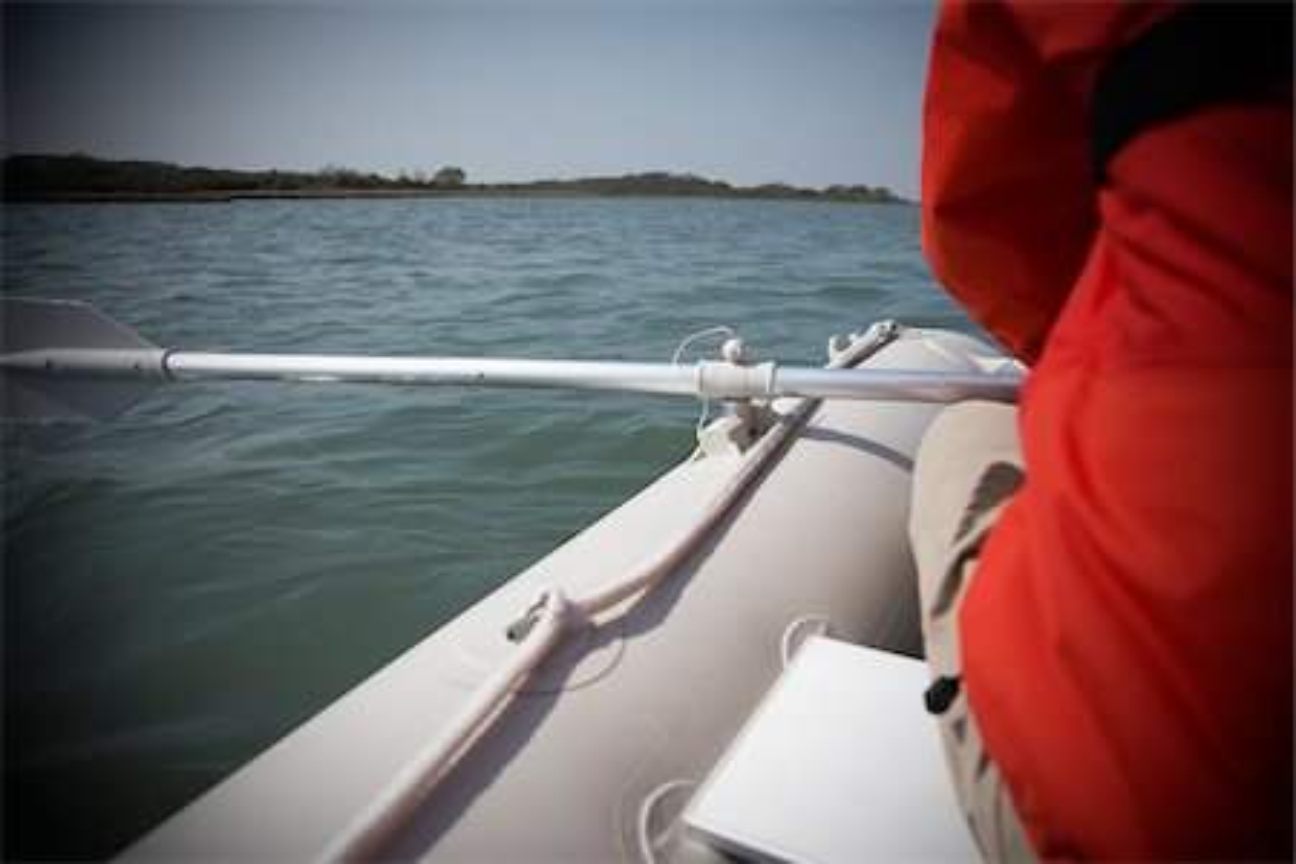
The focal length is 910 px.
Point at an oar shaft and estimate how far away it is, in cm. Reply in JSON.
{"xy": [442, 370], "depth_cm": 108.4}
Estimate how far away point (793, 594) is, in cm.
83.0
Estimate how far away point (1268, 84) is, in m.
0.43
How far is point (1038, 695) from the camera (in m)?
0.45
